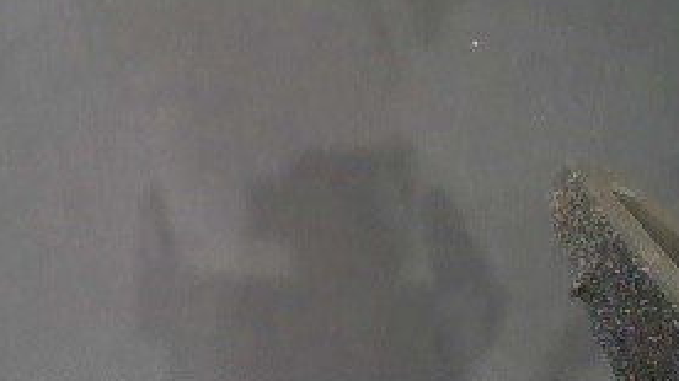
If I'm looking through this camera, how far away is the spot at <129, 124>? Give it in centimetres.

30.1 centimetres

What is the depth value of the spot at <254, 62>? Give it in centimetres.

30.1 centimetres

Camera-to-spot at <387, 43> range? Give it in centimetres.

30.1 centimetres

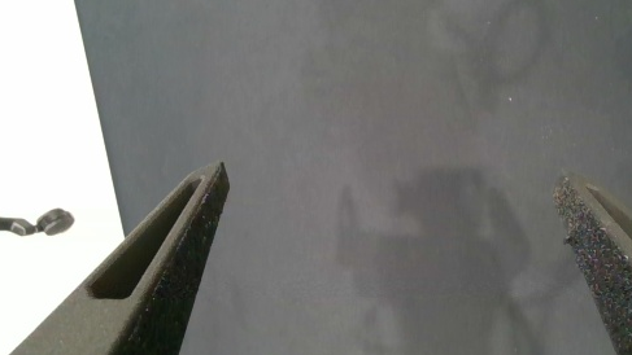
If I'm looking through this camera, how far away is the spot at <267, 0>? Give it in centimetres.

32.1 centimetres

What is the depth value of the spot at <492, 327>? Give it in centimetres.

28.7 centimetres

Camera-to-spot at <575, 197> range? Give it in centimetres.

10.4 centimetres

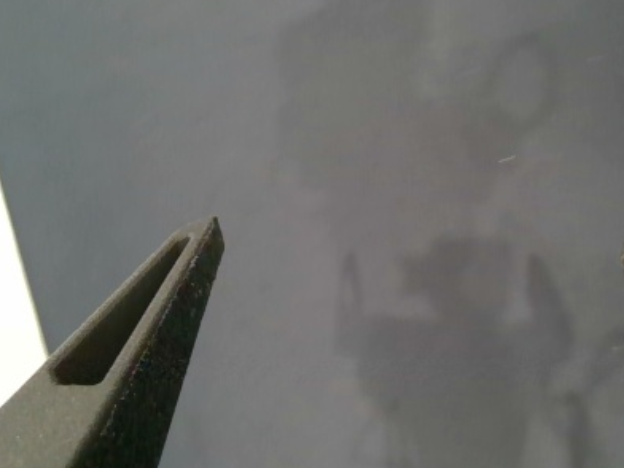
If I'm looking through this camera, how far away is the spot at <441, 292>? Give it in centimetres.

29.4 centimetres

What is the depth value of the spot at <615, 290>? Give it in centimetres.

26.8 centimetres

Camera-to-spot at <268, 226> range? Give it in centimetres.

32.1 centimetres

